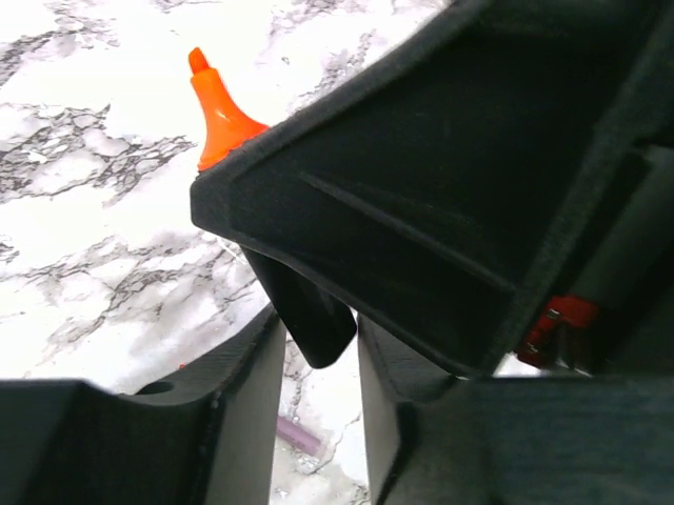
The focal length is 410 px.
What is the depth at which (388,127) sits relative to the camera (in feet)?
0.233

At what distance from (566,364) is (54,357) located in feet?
0.824

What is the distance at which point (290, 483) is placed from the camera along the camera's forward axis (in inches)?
10.23

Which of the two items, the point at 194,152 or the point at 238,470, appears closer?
the point at 238,470

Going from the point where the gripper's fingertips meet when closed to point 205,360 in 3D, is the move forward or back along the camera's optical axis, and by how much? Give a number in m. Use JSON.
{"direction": "back", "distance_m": 0.057}

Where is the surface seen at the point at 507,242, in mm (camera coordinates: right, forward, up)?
(28, 70, 3)

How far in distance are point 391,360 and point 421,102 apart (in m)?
0.053

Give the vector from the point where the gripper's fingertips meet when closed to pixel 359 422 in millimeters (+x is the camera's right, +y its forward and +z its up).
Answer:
(20, 138, -96)

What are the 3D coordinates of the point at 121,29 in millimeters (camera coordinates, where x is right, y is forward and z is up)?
(-148, 276, 154)

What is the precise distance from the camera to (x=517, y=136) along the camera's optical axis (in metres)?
0.061

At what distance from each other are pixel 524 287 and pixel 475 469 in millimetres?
41

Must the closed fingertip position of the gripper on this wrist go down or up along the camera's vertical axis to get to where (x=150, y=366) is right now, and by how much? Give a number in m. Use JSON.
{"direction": "down", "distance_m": 0.045}

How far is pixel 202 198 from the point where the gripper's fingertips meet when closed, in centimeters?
6.5

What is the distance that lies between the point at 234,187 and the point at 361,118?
36mm

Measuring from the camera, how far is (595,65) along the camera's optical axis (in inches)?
1.96

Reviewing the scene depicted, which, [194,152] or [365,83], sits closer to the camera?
[365,83]

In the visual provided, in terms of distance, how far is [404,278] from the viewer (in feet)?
0.276

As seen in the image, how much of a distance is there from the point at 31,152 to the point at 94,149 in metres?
0.032

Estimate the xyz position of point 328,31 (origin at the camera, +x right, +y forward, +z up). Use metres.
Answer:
(-0.011, 0.347, 0.192)

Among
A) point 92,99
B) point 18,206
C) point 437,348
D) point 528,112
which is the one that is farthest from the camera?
point 92,99

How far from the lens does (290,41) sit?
0.329 metres

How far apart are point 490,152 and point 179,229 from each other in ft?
0.776

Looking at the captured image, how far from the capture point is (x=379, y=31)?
0.372 metres

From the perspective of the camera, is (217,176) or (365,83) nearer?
(365,83)

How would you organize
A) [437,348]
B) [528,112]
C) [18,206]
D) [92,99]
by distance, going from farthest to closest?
1. [92,99]
2. [18,206]
3. [437,348]
4. [528,112]

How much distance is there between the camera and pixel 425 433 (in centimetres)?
4.2

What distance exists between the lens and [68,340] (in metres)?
0.228
